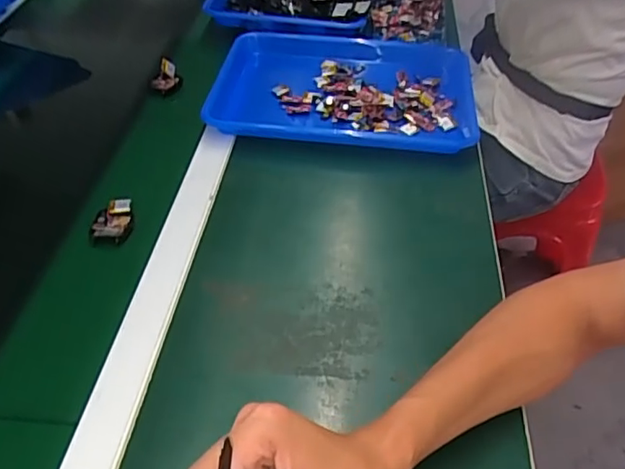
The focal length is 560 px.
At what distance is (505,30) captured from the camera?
35.02 inches

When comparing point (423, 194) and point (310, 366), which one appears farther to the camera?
point (423, 194)

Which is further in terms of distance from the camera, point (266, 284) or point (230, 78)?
point (230, 78)

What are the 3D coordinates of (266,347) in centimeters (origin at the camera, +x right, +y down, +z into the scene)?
(-3.9, 9.6, 47.3)

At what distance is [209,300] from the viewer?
50.7 centimetres

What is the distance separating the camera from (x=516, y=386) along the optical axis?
0.400 m

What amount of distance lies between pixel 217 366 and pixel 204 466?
17.9cm

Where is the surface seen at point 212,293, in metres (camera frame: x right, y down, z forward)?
(-0.092, 0.055, 0.513)

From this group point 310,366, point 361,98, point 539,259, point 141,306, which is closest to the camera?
point 310,366

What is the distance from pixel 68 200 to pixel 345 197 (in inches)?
23.99

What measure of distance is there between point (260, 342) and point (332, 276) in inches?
3.90

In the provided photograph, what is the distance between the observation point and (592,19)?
2.705 feet

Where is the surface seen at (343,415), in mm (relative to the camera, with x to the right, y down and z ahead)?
(24, 140, 425)

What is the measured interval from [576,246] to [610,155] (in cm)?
47.5

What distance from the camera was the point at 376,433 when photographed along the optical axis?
0.334 m

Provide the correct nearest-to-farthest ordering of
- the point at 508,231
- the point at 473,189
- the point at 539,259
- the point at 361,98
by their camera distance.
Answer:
the point at 473,189
the point at 361,98
the point at 508,231
the point at 539,259

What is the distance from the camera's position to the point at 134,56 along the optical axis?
935mm

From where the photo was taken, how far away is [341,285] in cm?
52.2

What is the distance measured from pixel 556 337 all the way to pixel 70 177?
86.3cm

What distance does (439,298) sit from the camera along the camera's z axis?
1.686ft

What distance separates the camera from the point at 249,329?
0.485 meters

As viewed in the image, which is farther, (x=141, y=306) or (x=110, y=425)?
(x=141, y=306)

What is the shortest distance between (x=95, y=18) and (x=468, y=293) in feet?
2.826
